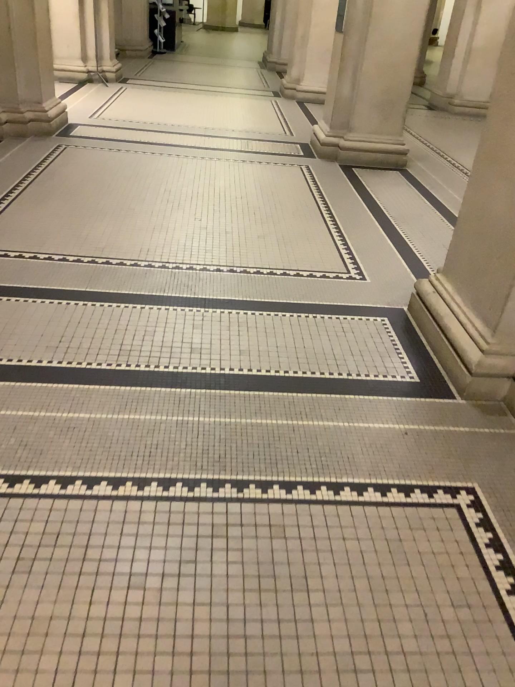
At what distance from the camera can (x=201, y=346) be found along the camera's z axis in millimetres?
2586

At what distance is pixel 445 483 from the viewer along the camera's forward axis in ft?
6.47

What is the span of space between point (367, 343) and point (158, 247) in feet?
4.97

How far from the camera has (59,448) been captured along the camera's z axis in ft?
6.41

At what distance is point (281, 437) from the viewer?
6.94 feet

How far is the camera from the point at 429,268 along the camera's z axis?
3740mm

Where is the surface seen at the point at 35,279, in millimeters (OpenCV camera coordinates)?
(-1183, -304, 3043)

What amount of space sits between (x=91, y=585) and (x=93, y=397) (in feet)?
2.74

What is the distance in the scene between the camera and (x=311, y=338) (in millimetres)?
2752

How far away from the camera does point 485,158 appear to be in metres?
2.53

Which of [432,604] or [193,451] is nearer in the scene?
[432,604]

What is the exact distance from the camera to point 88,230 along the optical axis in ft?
12.1

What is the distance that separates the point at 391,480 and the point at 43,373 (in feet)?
4.65

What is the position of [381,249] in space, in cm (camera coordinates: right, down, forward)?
(84, -59, 386)

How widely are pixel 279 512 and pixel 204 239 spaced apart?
7.55 ft

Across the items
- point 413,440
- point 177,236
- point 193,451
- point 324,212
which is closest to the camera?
point 193,451

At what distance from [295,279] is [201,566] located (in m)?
2.01

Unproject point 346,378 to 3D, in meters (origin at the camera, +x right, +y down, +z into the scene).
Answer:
(0.39, 0.18, 2.48)

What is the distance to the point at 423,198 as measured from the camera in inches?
193

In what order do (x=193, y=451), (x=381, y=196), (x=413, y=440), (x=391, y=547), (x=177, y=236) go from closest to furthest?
(x=391, y=547), (x=193, y=451), (x=413, y=440), (x=177, y=236), (x=381, y=196)

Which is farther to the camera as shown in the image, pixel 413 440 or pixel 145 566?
pixel 413 440

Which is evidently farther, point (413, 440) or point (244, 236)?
point (244, 236)

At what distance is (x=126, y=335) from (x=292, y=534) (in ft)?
4.19
